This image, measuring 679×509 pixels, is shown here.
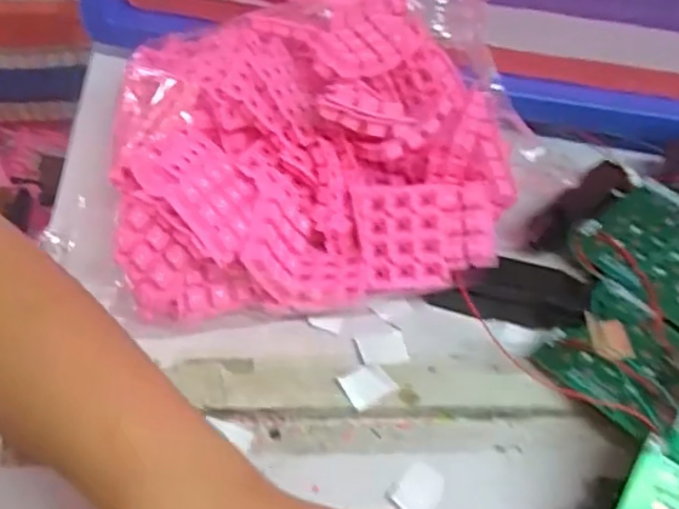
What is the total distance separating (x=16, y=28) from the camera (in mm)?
1166

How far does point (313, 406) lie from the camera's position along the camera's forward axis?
390 mm

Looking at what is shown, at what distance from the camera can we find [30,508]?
0.339m

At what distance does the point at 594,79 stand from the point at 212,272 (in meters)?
0.329

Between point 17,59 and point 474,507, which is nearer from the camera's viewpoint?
point 474,507

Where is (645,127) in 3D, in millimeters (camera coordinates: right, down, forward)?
(226, -95, 517)

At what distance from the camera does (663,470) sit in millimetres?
333

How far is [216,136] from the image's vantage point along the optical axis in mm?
425

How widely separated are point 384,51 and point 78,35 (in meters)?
0.955

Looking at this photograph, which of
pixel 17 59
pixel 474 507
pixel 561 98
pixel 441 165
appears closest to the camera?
pixel 474 507

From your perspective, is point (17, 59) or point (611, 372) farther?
point (17, 59)

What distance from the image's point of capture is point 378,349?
411 millimetres

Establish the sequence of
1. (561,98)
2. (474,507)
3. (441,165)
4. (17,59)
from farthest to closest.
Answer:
(17,59) → (561,98) → (441,165) → (474,507)

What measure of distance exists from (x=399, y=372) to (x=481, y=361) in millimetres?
52

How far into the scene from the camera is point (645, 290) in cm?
42.3

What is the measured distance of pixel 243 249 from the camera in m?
0.365

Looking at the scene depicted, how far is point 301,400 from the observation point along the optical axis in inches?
15.30

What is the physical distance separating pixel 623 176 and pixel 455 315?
162 mm

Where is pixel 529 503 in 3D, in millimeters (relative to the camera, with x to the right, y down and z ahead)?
(101, 133, 377)

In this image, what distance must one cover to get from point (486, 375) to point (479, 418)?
0.027m

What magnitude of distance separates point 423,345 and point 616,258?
0.439 feet

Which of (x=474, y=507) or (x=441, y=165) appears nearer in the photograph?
(x=474, y=507)

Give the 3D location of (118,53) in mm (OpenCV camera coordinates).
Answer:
(-182, -165, 540)
